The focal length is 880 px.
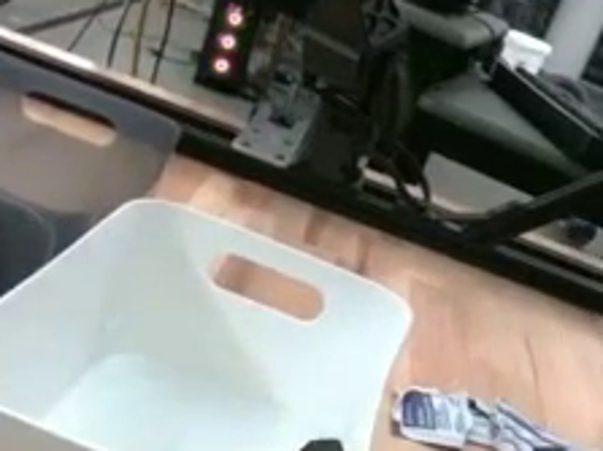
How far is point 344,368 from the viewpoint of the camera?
41.8 centimetres

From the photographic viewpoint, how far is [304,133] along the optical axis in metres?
0.782

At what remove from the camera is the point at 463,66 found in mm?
1195

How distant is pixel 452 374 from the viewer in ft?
1.839

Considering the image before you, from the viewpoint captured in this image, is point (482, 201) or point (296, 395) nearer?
point (296, 395)

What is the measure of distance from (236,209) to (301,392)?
290 millimetres

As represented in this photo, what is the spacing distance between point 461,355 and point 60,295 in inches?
12.74

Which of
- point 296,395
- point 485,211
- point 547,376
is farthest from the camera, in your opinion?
point 485,211

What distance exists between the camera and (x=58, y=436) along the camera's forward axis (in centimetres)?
23.9

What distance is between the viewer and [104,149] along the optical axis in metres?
0.569

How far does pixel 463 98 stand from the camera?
1.100 m

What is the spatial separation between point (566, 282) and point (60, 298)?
1.788ft

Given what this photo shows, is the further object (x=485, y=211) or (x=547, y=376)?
(x=485, y=211)

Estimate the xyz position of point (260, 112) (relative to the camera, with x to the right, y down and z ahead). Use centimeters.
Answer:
(-3.4, -9.9, 80.5)

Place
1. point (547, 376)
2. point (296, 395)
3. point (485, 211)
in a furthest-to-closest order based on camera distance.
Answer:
1. point (485, 211)
2. point (547, 376)
3. point (296, 395)

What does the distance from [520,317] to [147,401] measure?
38.0cm

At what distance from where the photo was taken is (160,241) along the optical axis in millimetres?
431

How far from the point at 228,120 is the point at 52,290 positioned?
0.501 meters

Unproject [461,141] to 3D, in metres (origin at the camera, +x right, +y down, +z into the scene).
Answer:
(0.186, -0.095, 1.020)

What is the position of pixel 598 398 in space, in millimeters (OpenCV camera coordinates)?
(214, 124, 605)

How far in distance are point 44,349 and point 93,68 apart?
1.637 feet

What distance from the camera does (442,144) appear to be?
3.360 feet
